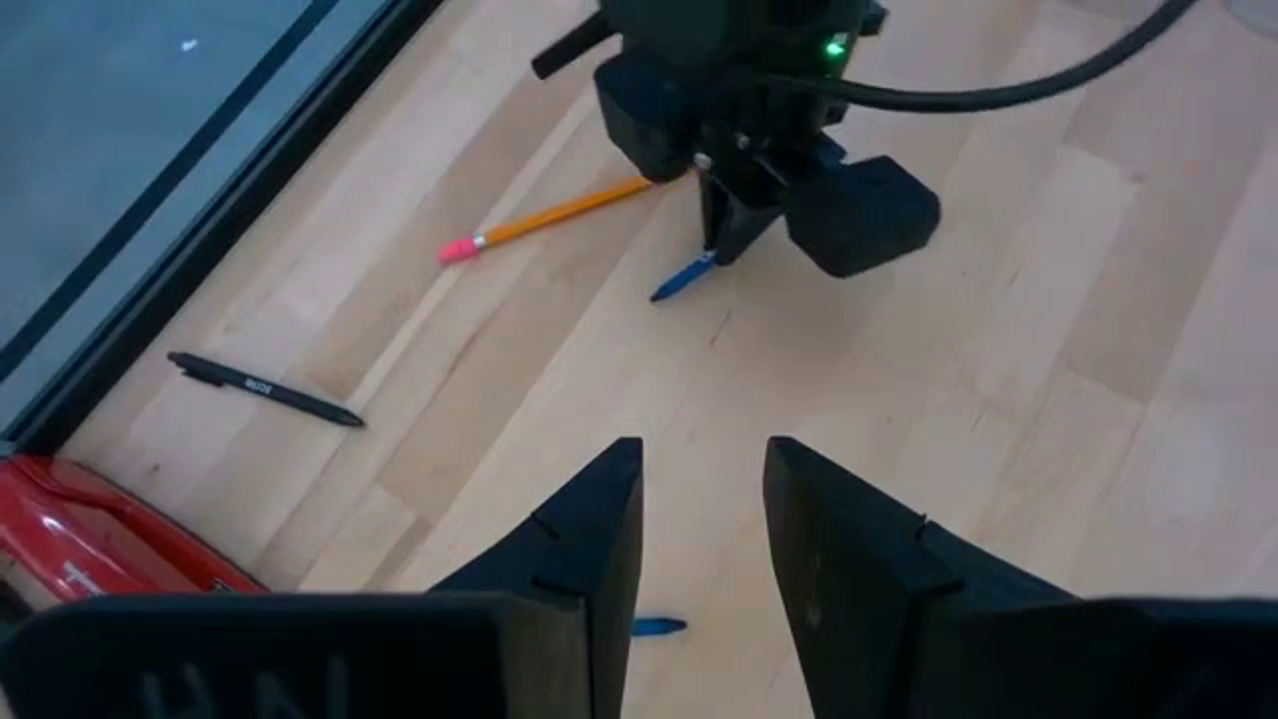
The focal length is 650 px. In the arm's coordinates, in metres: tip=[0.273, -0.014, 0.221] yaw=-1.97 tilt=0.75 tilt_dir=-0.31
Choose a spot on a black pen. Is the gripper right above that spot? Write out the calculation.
Black pen: pixel (266, 390)
Going straight down, the gripper lands at: (708, 582)
Gap right in the image ≈ -0.263 m
Gap up in the image ≈ 0.113 m
Image right, in the arm's axes = (cos(yaw), sin(yaw)) = (cos(-1.97), sin(-1.97)) = (-0.389, -0.921)
Image up, in the arm's axes = (-sin(yaw), cos(yaw)) = (0.921, -0.389)
Move = gap right × image right + gap up × image up = -0.263 × (-0.389, -0.921) + 0.113 × (0.921, -0.389) = (0.206, 0.198) m
Goal = tip + move = (0.273, -0.014) + (0.206, 0.198) = (0.479, 0.184) m
Length of the move = √(0.206² + 0.198²) = 0.286 m
Lined up (within 0.02 m)? 0.286 ≥ 0.02, so no
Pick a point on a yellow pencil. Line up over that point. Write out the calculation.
Yellow pencil: pixel (550, 214)
Going straight down, the gripper lands at: (708, 582)
Gap right in the image ≈ -0.090 m
Gap up in the image ≈ 0.219 m
Image right, in the arm's axes = (cos(yaw), sin(yaw)) = (cos(-1.97), sin(-1.97)) = (-0.389, -0.921)
Image up, in the arm's axes = (-sin(yaw), cos(yaw)) = (0.921, -0.389)
Move = gap right × image right + gap up × image up = -0.090 × (-0.389, -0.921) + 0.219 × (0.921, -0.389) = (0.237, -0.002) m
Goal = tip + move = (0.273, -0.014) + (0.237, -0.002) = (0.510, -0.016) m
Length of the move = √(0.237² + (-0.002)²) = 0.237 m
Already lined up (within 0.02 m)? 0.237 ≥ 0.02, so no
